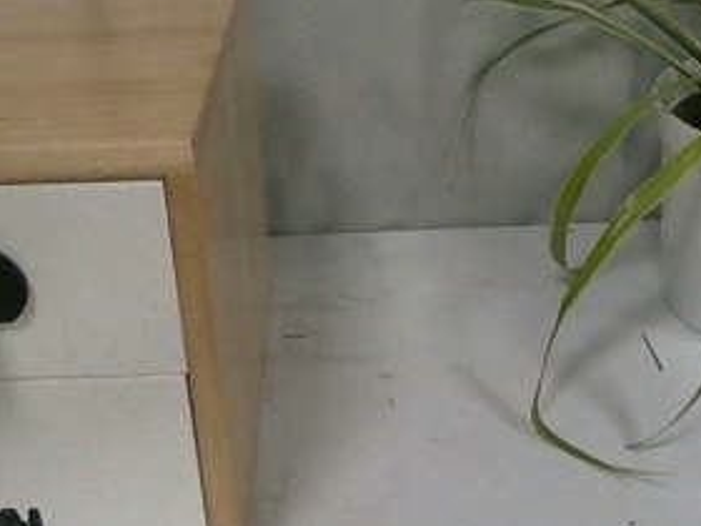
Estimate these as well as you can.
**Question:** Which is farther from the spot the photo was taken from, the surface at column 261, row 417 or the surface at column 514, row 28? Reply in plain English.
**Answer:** Probably the surface at column 514, row 28.

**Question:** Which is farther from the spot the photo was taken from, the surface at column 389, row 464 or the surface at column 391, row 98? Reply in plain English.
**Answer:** Probably the surface at column 391, row 98.

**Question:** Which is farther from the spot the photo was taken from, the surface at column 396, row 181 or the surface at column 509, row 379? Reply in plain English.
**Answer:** Probably the surface at column 396, row 181.

